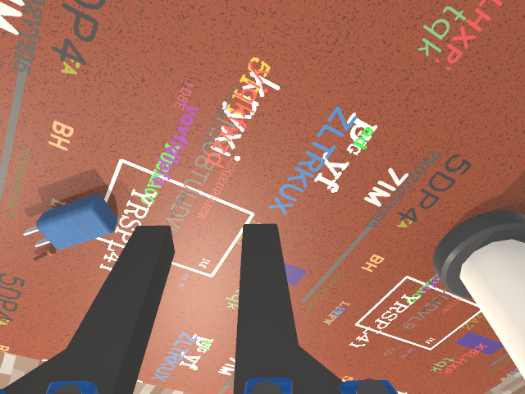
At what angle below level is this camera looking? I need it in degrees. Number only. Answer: 55
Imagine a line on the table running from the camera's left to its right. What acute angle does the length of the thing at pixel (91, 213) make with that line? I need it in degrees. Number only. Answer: 19
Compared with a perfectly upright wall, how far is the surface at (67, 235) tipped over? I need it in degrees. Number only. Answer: 90
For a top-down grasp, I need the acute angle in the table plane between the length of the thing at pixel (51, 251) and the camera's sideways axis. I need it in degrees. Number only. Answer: 28
